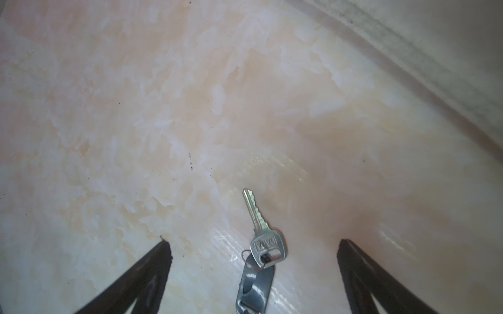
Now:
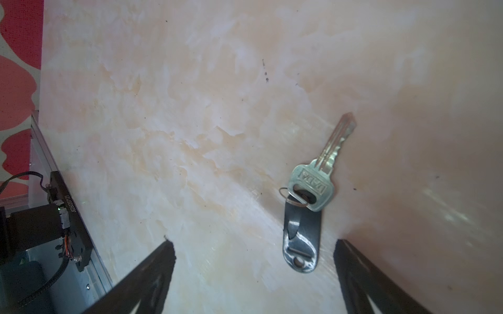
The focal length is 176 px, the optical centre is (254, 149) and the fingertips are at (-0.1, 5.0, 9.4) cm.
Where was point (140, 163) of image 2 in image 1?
[77, 221]
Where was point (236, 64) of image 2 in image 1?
[171, 151]
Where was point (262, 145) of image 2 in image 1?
[186, 216]
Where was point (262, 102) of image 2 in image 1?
[187, 183]
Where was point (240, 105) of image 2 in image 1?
[172, 183]
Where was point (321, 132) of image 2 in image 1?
[224, 212]
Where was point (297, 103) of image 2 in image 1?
[210, 189]
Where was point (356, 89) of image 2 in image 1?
[243, 186]
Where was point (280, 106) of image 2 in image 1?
[199, 189]
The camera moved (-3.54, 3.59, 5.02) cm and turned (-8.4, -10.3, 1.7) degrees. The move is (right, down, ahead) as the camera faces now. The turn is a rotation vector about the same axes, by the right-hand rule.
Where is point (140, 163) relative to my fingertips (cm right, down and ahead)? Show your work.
In image 1: (77, 221)
Lens distortion: small, but non-square pixels can throw off triangulation
Estimated depth ≈ 20.2 cm
Right of the camera = (x - centre x) * depth / focal length = (140 - 254) * 20.2 / 176 = -13.1 cm
Down from the camera = (y - centre y) * depth / focal length = (163 - 149) * 20.2 / 176 = 1.6 cm
From the fingertips = (right, down, depth) - fingertips = (-13.1, 1.6, 20.2) - (-0.1, 5.0, 9.4) = (-13.0, -3.4, 10.8) cm
Between the fingers? no
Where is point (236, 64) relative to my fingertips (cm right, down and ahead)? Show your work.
In image 1: (171, 151)
Lens distortion: small, but non-square pixels can throw off triangulation
Estimated depth ≈ 12.7 cm
Right of the camera ≈ -1.3 cm
Down from the camera ≈ -5.8 cm
From the fingertips = (right, down, depth) - fingertips = (-1.3, -5.8, 12.7) - (-0.1, 5.0, 9.4) = (-1.2, -10.8, 3.3) cm
Between the fingers? no
